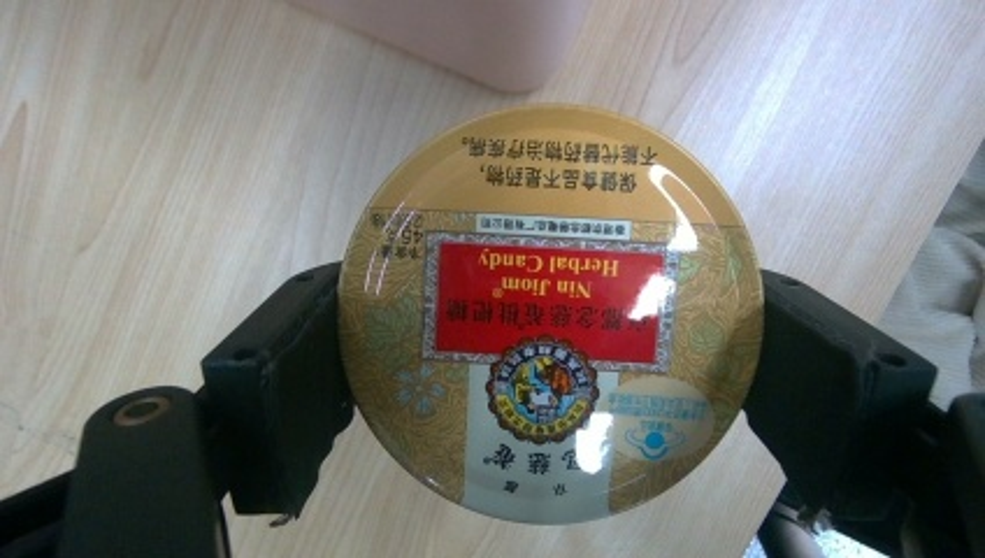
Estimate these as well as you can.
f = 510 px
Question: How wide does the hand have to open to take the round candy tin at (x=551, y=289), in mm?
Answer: Looks like 69 mm.

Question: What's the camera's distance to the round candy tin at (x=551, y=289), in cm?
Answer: Estimated at 8.1 cm.

